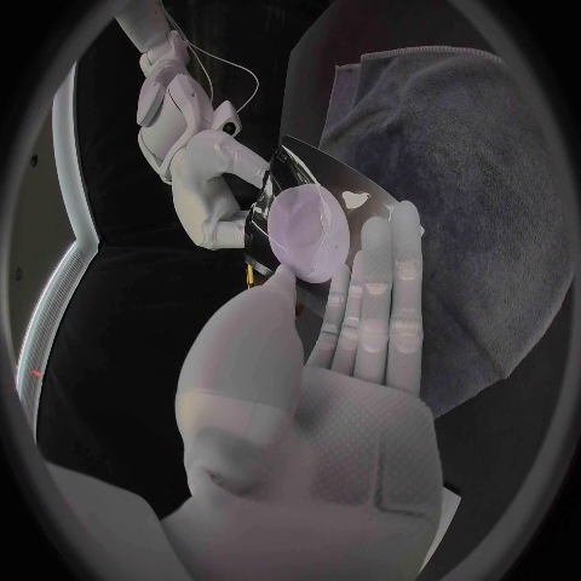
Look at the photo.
1. Point column 149, row 344 — depth? (in inches)
25.5 inches
2. distance point column 237, row 283 and point column 179, row 233
(in inches)
29.3 inches
3. Quick one: point column 437, row 343 nearer the lens than point column 380, row 165? Yes or no?
Yes
4. How far are point column 380, row 165 and point column 427, row 386 from each other? (in inches)
6.4 inches
5. Check whether point column 427, row 386 lies at a greater depth than point column 179, row 233. Yes or no?
No
6. Estimate the distance from the camera to point column 151, row 329. (in inches)
27.3 inches
7. Depth to point column 237, row 283, please. (in inches)
37.7 inches
8. How far off is point column 149, row 344 from point column 151, row 329? (in inches)
2.9 inches
